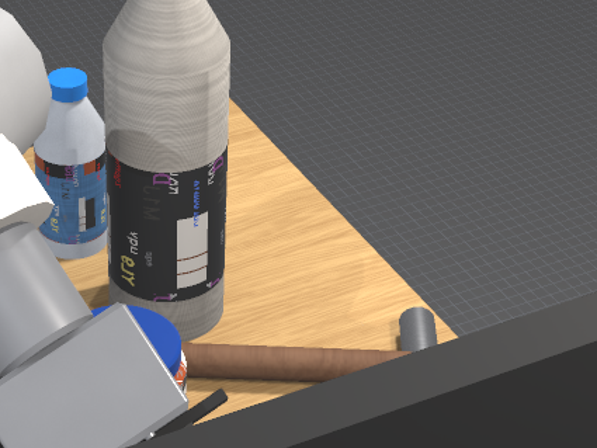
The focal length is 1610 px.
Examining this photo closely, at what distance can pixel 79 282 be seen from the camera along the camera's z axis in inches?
49.43

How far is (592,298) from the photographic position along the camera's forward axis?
20.89 inches

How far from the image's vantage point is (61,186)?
4.061 feet

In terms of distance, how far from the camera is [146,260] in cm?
115.8

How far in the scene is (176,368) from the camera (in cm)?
98.7

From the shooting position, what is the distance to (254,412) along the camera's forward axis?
47.8 centimetres

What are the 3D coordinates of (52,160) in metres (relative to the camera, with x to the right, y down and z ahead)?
(-0.189, -0.048, 1.226)

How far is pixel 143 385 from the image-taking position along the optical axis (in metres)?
0.727

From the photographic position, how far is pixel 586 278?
285.5cm

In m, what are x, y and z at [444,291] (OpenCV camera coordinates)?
(0.252, 0.116, 2.806)

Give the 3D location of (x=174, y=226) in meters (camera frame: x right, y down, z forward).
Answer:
(-0.088, 0.002, 1.139)

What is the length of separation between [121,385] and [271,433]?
0.871 feet

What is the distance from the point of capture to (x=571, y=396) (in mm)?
523
